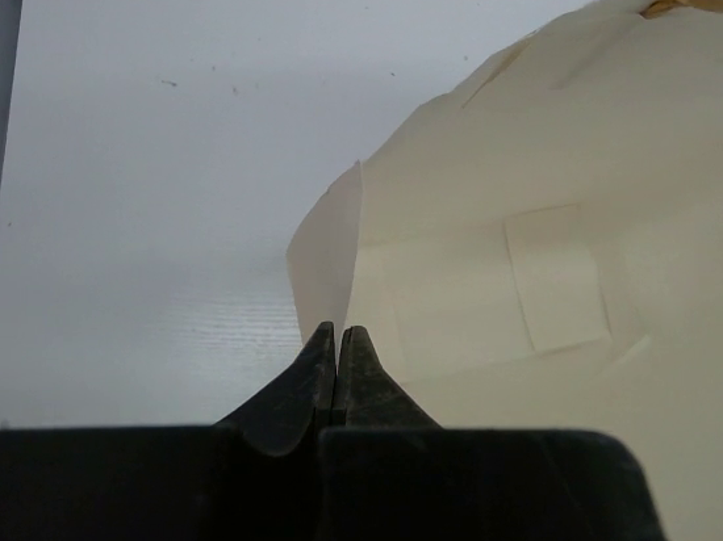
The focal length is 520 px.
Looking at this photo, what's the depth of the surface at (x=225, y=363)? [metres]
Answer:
Approx. 0.396 m.
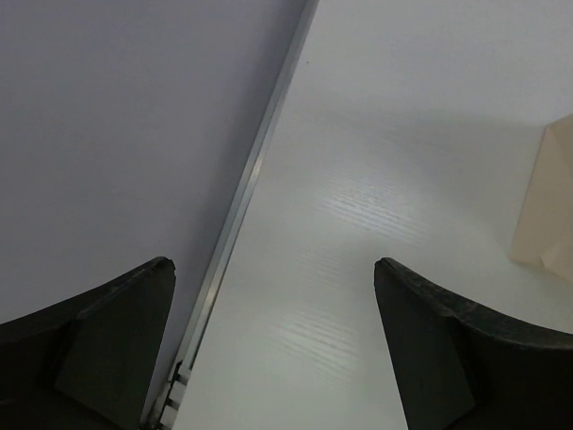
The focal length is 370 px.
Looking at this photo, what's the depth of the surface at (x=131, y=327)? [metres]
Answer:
Approx. 0.108 m.
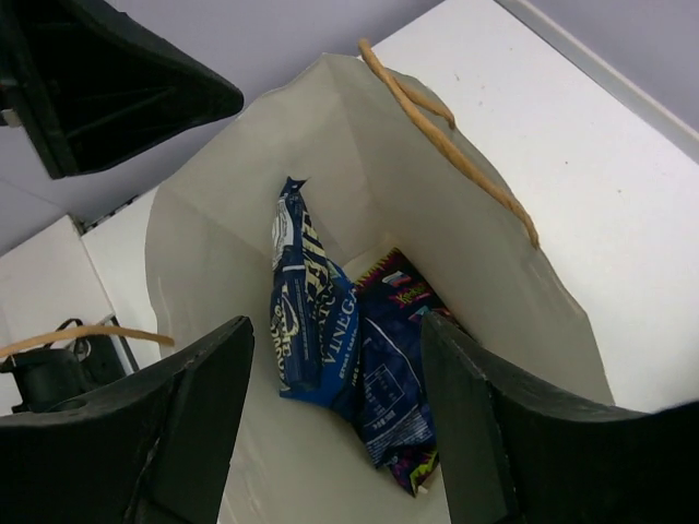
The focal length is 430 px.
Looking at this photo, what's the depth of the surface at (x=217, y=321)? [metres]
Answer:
Approx. 0.288 m.
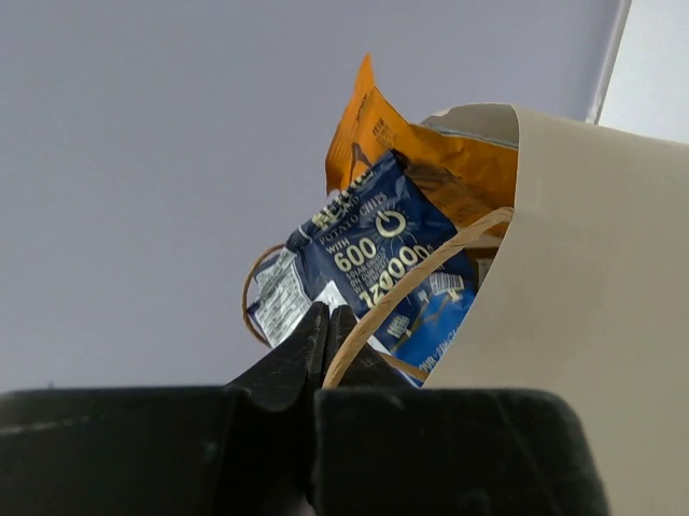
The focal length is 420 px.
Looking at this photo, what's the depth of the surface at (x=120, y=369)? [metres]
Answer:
Approx. 0.547 m.
